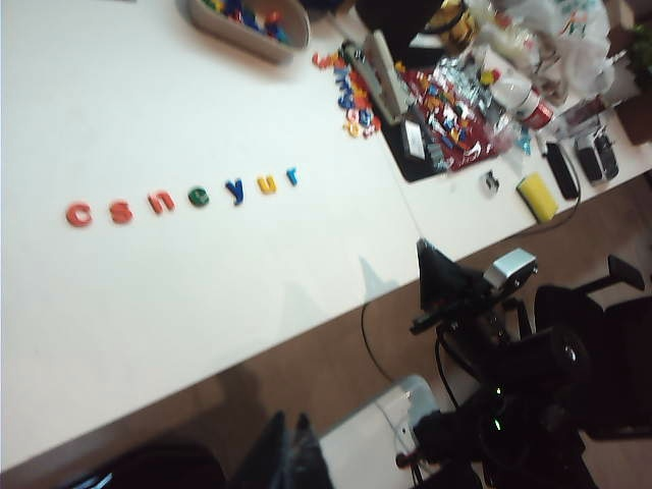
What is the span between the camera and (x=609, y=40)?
1.28 metres

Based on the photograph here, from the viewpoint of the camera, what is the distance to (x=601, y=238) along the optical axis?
2.99 m

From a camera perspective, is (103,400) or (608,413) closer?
(103,400)

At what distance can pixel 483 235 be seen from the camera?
90.6 cm

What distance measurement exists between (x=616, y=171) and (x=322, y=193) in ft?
3.32

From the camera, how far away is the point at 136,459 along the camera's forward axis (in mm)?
1016

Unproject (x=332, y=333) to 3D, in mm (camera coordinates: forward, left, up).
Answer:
(1558, 7, -297)

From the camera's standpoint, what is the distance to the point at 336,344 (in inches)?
61.06

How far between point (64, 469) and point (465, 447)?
89.9cm

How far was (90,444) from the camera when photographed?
104.5cm

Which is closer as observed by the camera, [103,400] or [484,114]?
[103,400]

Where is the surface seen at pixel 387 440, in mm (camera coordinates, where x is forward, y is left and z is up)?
(603, -69, -253)

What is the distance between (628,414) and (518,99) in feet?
3.33

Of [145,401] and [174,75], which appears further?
[174,75]

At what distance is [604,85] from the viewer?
1.21 m

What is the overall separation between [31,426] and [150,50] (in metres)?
0.44

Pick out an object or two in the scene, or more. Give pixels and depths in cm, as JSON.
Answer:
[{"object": "dark chair", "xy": [621, 367], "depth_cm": 147.9}]

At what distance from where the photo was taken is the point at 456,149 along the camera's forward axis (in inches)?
36.83
